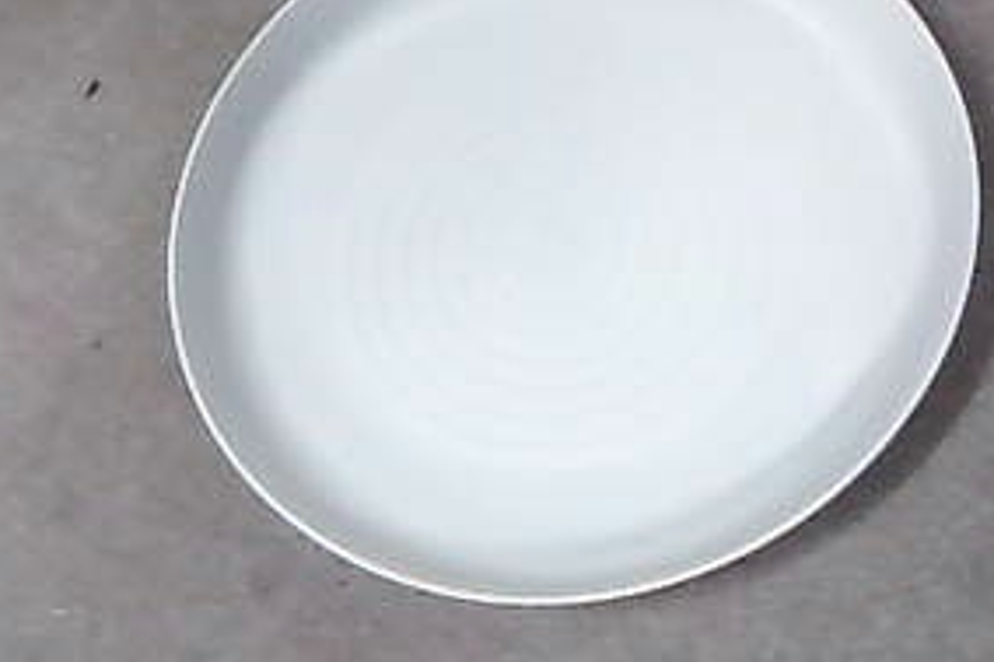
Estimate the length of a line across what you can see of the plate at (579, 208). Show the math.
True size ≈ 18.5 cm
Edges: (173, 236), (974, 236)
Apparent size = 974 - 173 = 801 px
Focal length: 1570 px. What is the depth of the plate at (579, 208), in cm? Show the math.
Distance = focal length · true size / apparent size = 1570 · 18.5 / 801 = 36.3 cm
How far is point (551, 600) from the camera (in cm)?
34.4
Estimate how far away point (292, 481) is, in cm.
37.6
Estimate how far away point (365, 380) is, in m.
0.383
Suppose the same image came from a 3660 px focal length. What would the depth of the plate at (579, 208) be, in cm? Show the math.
Distance = focal length · true size / apparent size = 3660 · 18.5 / 801 = 84.5 cm
